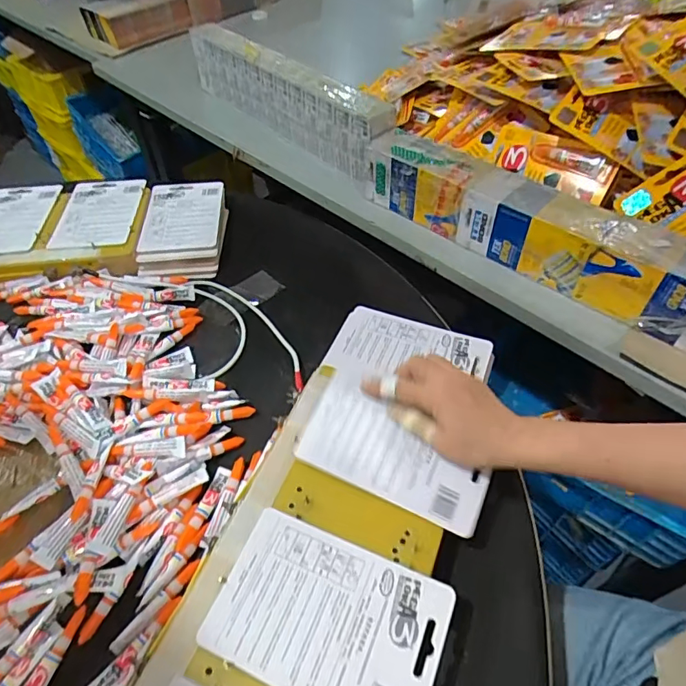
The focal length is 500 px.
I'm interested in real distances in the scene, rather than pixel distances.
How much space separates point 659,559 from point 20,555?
2.494ft

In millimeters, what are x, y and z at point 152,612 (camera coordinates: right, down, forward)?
(-154, 216, 392)

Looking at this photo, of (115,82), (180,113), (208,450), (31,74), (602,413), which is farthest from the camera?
(31,74)

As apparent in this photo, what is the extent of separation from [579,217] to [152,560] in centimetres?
59.3

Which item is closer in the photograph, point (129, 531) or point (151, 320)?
point (129, 531)

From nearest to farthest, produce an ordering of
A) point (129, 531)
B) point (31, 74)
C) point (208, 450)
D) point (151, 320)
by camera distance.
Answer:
1. point (129, 531)
2. point (208, 450)
3. point (151, 320)
4. point (31, 74)

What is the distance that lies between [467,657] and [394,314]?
352 millimetres

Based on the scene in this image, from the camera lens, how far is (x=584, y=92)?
651mm

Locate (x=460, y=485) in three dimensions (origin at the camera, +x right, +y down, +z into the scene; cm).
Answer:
(9.9, 12.2, 43.1)

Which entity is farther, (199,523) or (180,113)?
(180,113)

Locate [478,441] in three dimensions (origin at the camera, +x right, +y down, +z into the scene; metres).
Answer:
(0.109, 0.080, 0.411)

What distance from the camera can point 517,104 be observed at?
2.396 feet

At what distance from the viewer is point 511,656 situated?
387 mm

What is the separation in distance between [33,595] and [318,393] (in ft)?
0.96

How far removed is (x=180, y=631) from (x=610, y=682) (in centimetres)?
35.3

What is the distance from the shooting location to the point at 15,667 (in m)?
0.37

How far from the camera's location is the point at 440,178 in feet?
2.15

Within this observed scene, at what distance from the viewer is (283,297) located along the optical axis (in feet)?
2.12

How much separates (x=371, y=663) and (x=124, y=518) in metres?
0.24

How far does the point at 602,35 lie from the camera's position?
72.4 centimetres

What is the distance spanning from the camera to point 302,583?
0.38 metres

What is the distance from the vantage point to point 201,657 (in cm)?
34.9

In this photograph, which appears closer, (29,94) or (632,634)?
(632,634)
